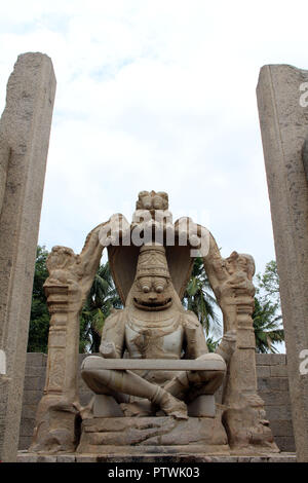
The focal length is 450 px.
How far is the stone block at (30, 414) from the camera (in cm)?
736.3
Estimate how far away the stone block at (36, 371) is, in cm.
761.3
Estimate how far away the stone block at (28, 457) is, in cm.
445.1
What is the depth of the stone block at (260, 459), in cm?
438.7
